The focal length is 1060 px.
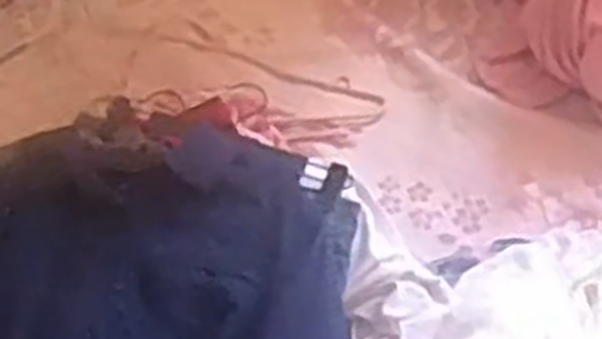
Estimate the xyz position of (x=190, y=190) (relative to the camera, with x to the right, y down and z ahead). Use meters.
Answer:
(-0.107, 0.021, 1.018)

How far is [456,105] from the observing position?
1261mm

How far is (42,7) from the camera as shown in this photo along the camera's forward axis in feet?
4.38

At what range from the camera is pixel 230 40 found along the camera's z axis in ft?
4.29

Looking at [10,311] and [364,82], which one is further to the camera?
[364,82]

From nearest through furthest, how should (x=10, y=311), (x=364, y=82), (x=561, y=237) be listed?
(x=10, y=311) → (x=561, y=237) → (x=364, y=82)

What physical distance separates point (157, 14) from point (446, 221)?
44.8 cm

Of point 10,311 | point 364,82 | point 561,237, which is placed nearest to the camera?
point 10,311

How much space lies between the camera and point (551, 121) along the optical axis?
1235 mm

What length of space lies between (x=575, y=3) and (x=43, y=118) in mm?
607

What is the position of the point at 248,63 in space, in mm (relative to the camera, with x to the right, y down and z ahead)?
(-65, -130, 1295)

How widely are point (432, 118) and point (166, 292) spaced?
0.43 metres

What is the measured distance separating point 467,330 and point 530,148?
0.958 feet

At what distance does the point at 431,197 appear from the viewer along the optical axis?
3.910 ft

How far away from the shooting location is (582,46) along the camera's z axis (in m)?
1.19

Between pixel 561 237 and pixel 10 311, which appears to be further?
pixel 561 237

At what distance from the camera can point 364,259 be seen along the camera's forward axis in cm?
107.4

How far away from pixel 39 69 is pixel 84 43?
6.6cm

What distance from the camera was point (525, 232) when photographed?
1178 millimetres

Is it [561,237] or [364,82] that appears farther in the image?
[364,82]

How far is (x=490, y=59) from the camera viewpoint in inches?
51.08

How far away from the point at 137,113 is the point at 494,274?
413 millimetres

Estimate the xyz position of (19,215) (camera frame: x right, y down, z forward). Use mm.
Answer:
(-279, 46, 1026)
